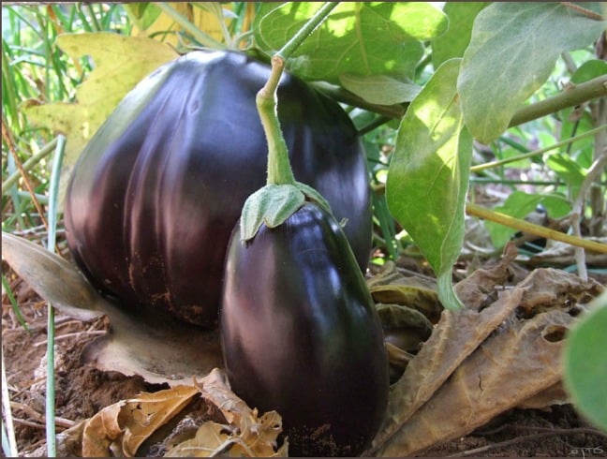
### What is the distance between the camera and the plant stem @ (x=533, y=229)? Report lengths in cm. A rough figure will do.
68 centimetres

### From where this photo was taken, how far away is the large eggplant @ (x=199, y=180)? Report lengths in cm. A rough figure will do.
60 centimetres

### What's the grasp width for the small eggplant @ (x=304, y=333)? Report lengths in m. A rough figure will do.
0.07 metres

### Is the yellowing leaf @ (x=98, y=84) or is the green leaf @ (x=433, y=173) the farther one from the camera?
The yellowing leaf

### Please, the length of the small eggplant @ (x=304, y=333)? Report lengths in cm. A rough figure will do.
10 centimetres

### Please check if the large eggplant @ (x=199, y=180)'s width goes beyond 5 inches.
Yep

